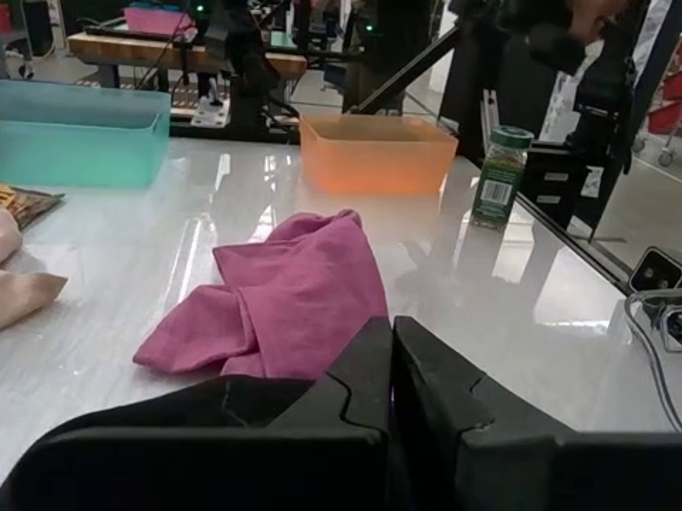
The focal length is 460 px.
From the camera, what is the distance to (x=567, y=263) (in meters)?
0.465

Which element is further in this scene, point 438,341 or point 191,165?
point 191,165

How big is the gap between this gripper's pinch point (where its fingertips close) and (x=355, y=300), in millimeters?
208

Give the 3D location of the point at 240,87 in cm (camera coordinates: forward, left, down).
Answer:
(67.5, 14.5, -24.5)

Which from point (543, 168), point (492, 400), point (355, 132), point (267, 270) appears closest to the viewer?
point (492, 400)

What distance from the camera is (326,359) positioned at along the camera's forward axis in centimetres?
26.8

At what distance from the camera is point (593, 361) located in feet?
1.086

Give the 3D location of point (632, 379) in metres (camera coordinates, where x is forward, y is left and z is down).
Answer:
(0.318, -0.208, 0.089)

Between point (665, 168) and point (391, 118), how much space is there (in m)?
4.461

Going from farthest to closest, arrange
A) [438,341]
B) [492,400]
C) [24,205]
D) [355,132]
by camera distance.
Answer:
[355,132] → [24,205] → [438,341] → [492,400]

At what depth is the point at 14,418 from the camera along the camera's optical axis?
23.9cm

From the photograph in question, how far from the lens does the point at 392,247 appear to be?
458 millimetres

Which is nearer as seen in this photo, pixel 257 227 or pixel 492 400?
pixel 492 400

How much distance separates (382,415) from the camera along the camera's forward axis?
61mm

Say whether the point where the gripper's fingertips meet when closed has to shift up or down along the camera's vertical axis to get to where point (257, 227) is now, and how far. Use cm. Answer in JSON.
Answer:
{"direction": "up", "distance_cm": 4.8}

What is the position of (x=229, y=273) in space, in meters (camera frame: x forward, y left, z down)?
(0.340, 0.082, 0.013)

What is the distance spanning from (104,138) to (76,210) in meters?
0.079

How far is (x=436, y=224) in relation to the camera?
1.688 ft

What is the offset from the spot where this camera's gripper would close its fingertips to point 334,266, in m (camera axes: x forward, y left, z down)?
(0.218, 0.017, -0.012)

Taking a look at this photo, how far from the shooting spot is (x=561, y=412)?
0.931 ft

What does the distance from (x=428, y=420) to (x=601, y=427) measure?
0.263m

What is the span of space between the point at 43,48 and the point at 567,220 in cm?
532.4

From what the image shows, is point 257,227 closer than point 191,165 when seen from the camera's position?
Yes

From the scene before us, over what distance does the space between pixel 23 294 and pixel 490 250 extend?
0.404 meters

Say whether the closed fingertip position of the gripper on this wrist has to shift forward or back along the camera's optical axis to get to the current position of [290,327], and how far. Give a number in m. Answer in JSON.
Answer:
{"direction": "forward", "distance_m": 0.162}

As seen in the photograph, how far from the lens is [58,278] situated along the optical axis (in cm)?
32.5

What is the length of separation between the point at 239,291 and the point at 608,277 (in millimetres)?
362
